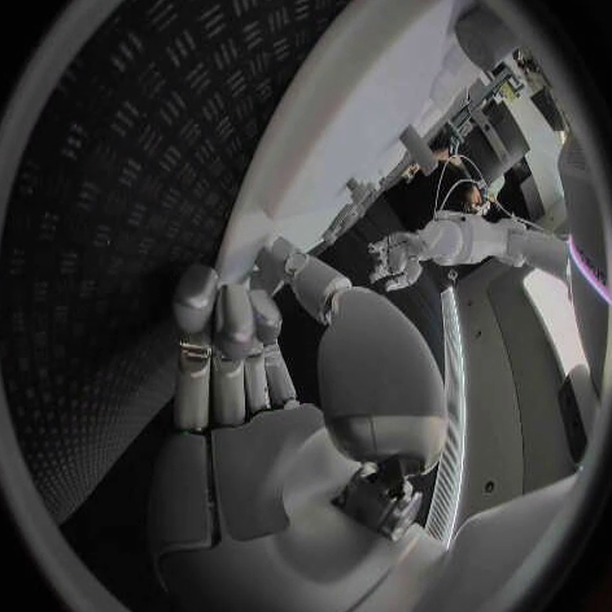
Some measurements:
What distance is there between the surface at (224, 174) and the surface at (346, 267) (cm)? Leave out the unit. 127.8
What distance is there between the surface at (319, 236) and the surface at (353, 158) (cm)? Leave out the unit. 19.0
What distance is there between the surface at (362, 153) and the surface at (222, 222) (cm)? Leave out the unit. 8.7
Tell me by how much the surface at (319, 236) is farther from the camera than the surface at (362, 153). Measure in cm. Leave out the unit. 18.5
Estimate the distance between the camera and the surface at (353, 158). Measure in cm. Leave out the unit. 8.5
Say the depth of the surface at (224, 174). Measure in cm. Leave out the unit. 5.4
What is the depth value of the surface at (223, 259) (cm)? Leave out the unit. 9.2
